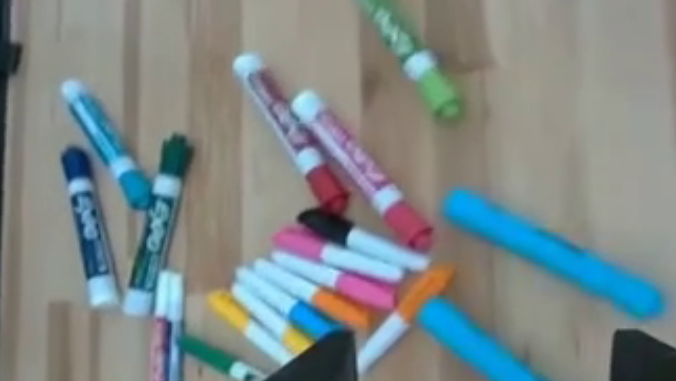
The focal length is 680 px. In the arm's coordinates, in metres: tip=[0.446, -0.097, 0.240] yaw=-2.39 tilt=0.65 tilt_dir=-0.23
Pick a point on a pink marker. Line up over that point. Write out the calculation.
Pink marker: pixel (348, 155)
Going straight down, the gripper lands at: (634, 352)
Error right in the picture ~ -0.150 m
Error up in the picture ~ 0.110 m
Picture right, in the arm's axes = (cos(yaw), sin(yaw)) = (cos(-2.39), sin(-2.39)) = (-0.731, -0.683)
Picture up, in the arm's axes = (-sin(yaw), cos(yaw)) = (0.683, -0.731)
Move = error right * picture right + error up * picture up = -0.150 * (-0.731, -0.683) + 0.110 * (0.683, -0.731) = (0.185, 0.022) m
Goal = tip + move = (0.446, -0.097) + (0.185, 0.022) = (0.631, -0.075) m
Distance to move = sqrt(0.185**2 + 0.022**2) = 0.186 m
Lined up already (within 0.02 m)? 0.186 >= 0.02, so no
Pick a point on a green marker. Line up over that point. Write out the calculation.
Green marker: pixel (419, 63)
Going straight down, the gripper lands at: (634, 352)
Error right in the picture ~ -0.105 m
Error up in the picture ~ 0.157 m
Picture right, in the arm's axes = (cos(yaw), sin(yaw)) = (cos(-2.39), sin(-2.39)) = (-0.731, -0.683)
Picture up, in the arm's axes = (-sin(yaw), cos(yaw)) = (0.683, -0.731)
Move = error right * picture right + error up * picture up = -0.105 * (-0.731, -0.683) + 0.157 * (0.683, -0.731) = (0.184, -0.043) m
Goal = tip + move = (0.446, -0.097) + (0.184, -0.043) = (0.630, -0.140) m
Distance to move = sqrt(0.184**2 + (-0.043)**2) = 0.189 m
Lined up already (within 0.02 m)? 0.189 >= 0.02, so no
